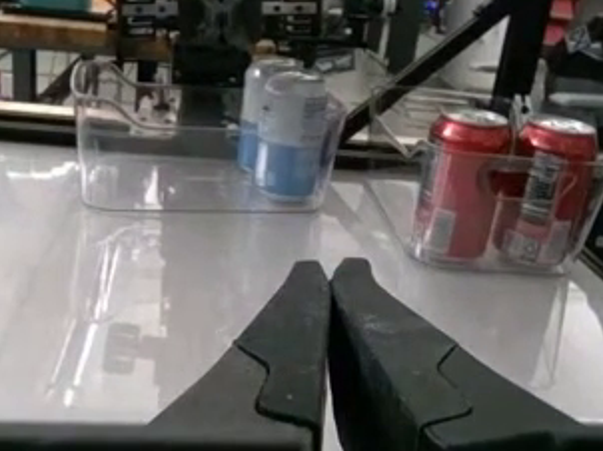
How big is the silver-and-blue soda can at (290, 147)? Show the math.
Physical size: about 13.0 cm
Edges: (283, 200), (301, 69)
Apparent size = sqrt((301 - 283)^2 + (200 - 69)^2) = 132 px
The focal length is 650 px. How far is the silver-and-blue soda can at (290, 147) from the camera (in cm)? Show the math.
Depth = focal length * physical size / apparent size = 650 * 13.0 / 132 = 64.0 cm
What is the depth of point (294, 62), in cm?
66.9
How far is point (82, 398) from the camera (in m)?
0.358
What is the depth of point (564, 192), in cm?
53.5
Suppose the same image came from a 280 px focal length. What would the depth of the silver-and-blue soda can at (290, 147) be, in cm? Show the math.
Depth = focal length * physical size / apparent size = 280 * 13.0 / 132 = 27.6 cm
